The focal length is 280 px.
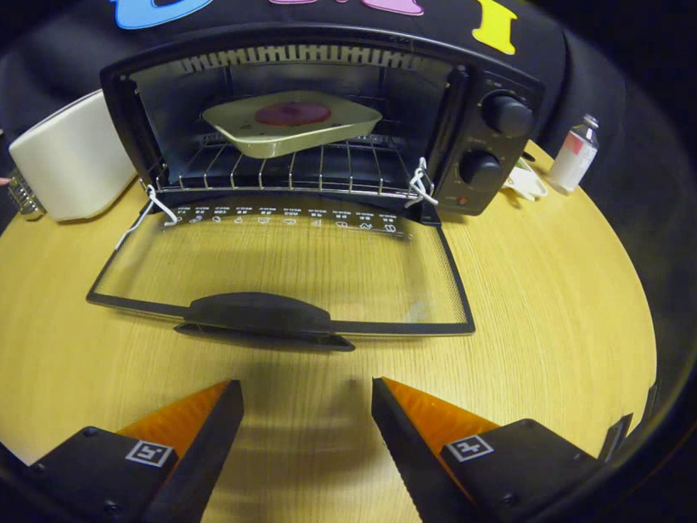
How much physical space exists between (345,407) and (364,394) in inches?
0.61

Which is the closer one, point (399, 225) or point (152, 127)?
point (152, 127)

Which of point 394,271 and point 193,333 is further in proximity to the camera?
point 394,271

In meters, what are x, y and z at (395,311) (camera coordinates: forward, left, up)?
(0.205, -0.036, -0.042)

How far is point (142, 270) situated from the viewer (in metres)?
0.201

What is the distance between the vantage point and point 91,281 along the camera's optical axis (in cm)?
18.9

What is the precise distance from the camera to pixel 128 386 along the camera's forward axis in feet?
0.452

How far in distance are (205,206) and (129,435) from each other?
0.229 metres

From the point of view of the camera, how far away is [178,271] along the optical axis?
0.206 meters

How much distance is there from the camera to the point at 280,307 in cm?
15.2

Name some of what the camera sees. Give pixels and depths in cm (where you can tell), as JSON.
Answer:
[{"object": "wire rack", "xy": [278, 176]}, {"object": "black toaster oven", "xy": [490, 142], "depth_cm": 17.8}, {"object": "small white bottle", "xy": [572, 156]}, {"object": "white appliance", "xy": [70, 159]}, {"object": "wooden table", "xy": [558, 316]}, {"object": "pale tray", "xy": [261, 142], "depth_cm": 18.2}]

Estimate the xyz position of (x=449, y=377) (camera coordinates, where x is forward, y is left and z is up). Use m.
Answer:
(0.175, -0.076, -0.092)

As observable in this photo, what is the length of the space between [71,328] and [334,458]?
0.262 metres

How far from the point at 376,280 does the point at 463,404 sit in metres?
0.130

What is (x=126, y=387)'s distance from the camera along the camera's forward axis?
0.449 feet

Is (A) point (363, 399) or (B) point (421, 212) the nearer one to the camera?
(A) point (363, 399)

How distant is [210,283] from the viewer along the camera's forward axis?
202mm

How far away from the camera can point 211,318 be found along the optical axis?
14.5 centimetres
